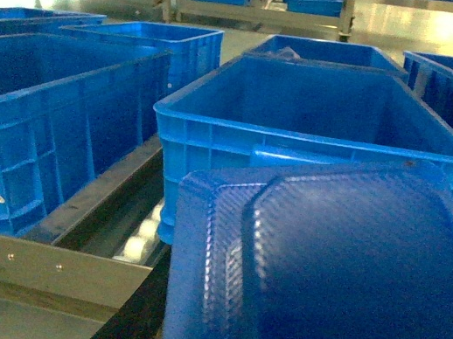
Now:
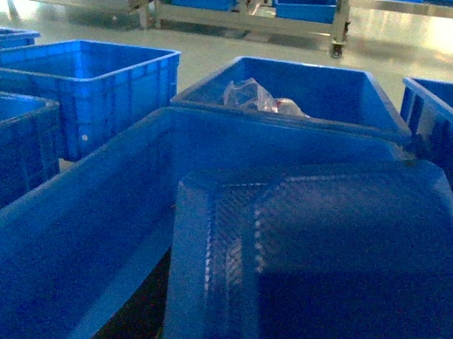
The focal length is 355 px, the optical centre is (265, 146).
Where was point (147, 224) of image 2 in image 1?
hidden
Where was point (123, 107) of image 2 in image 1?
[192, 66]
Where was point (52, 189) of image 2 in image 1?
[209, 78]
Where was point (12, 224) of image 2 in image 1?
[200, 88]
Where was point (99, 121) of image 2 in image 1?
[179, 73]
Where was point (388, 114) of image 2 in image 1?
[392, 66]
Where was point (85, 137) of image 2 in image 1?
[170, 85]
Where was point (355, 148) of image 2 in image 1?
[371, 82]
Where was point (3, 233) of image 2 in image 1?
[198, 91]
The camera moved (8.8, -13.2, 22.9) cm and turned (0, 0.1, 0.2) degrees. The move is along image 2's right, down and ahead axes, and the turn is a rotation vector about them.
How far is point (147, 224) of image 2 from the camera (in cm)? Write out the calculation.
Same point in image 1: hidden, so can't triangulate
Depth by eye ≈ 46.7 cm
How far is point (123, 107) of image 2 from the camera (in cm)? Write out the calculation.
Same point in image 1: (192, 66)
Lens distortion: small
Without the rotation = (192, 66) rotated by (0, -0.1, -0.2) degrees = (191, 66)
Disparity in x = 191 - 123 = 68 px
Pixels from centre = 191 - 265 = -74 px
Depth = (focal length · move right - pixels from centre · move ahead) / disparity = (355 · 8.8 - (-74) · 22.9) / 68 = (3124 - (-1694.6)) / 68 = 4818.6 / 68 = 70.9 cm
